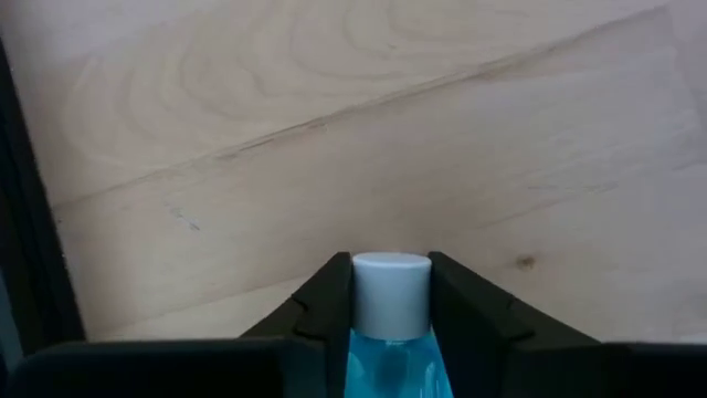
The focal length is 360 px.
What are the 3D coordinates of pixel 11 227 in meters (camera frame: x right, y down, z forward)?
(-0.117, 0.008, 0.120)

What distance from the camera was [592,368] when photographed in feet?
0.134

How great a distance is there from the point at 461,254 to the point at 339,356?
56 millimetres

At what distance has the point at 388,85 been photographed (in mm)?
114

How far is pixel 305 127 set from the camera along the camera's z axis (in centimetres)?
11.7

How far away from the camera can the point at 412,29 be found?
0.112 meters

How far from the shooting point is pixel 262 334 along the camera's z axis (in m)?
0.061

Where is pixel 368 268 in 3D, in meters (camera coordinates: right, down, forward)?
(0.003, 0.018, 0.098)

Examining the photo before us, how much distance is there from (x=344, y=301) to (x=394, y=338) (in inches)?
1.14

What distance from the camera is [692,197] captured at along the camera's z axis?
10.5 cm

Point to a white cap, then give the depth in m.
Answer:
(389, 297), 0.097 m

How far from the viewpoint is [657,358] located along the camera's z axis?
0.035 metres

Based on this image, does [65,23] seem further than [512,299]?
Yes

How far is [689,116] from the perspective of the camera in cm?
10.4

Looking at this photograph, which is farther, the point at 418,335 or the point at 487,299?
the point at 418,335

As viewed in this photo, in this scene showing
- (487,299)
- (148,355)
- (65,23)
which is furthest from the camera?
(65,23)
